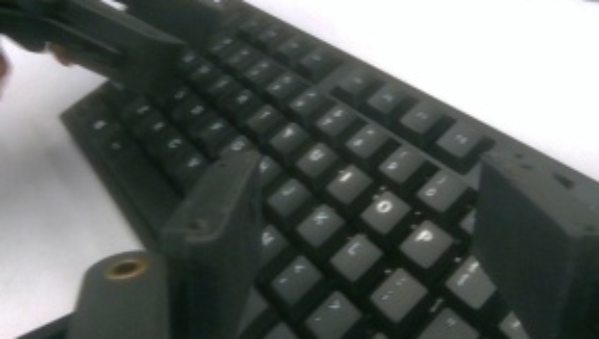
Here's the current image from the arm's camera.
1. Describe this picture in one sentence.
A slightly blurry close-up shows a black computer keyboard on a white surface, with dark gripper jaws in the foreground and another dark gripper-like part at the upper left.
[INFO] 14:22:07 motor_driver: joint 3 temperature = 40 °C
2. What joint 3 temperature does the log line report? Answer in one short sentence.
The log line reports a joint 3 temperature of 40 °C.
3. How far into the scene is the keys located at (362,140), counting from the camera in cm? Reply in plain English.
The depth is 18 cm.
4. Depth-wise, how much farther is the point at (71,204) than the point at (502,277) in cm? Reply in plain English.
Something like 15 cm.
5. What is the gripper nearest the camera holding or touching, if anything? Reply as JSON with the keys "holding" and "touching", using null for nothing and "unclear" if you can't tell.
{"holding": null, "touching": "unclear"}
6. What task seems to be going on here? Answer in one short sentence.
A gripper seems to be reaching toward a keyboard, perhaps to press keys or pick it up.
